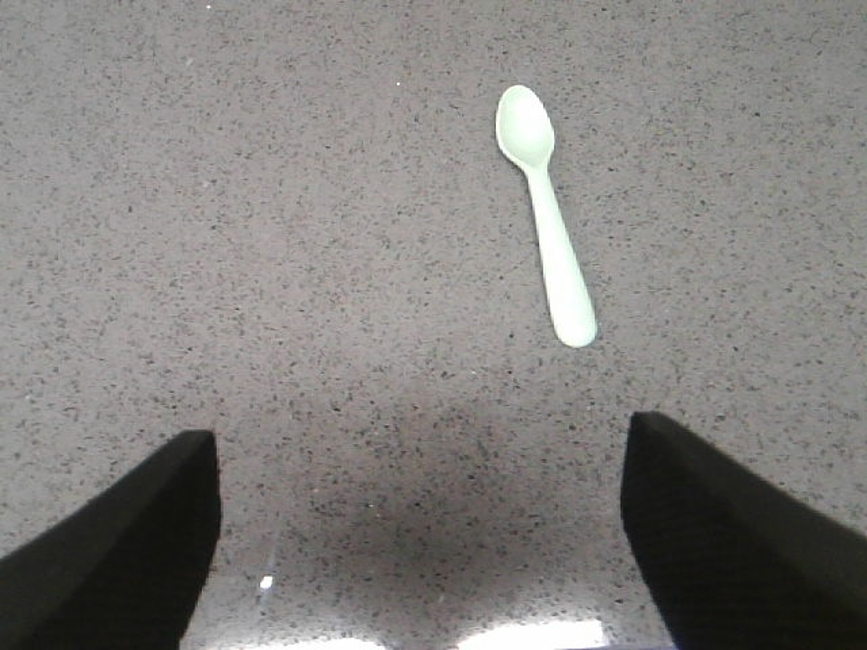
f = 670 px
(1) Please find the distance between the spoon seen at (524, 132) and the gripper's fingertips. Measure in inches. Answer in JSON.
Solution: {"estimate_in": 11.6}
